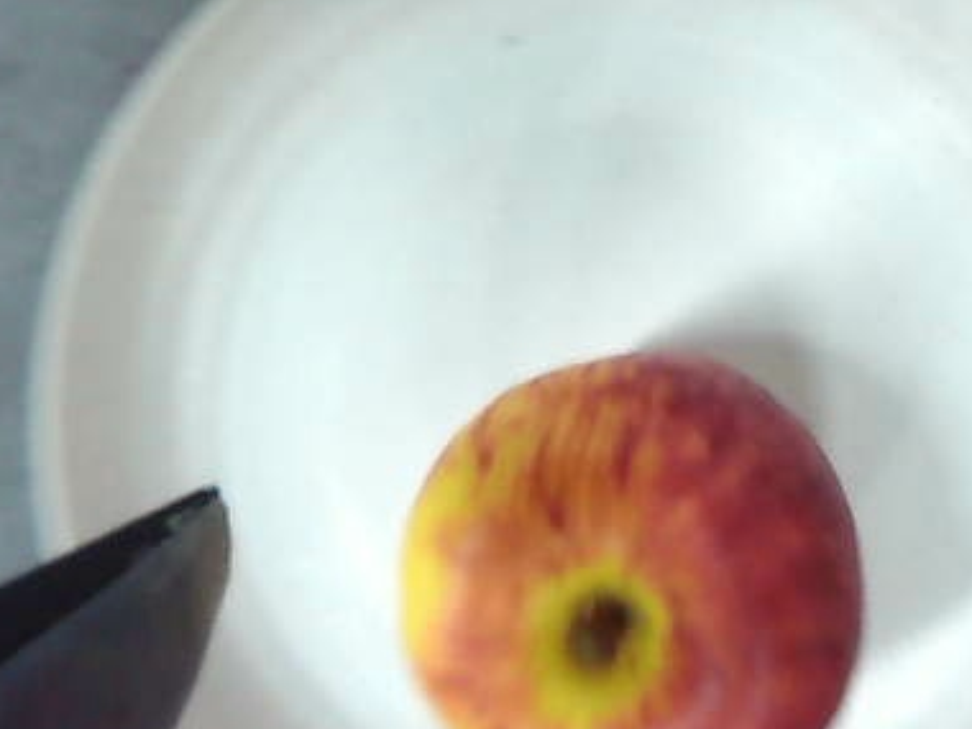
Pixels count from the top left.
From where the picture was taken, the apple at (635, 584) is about 15.8 centimeters away.
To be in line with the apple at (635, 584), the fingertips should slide 0.2 centimeters left.
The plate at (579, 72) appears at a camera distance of 21.7 centimeters.
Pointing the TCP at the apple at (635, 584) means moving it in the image down.
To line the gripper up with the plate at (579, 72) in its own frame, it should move 1.3 centimeters left and 3.4 centimeters up.
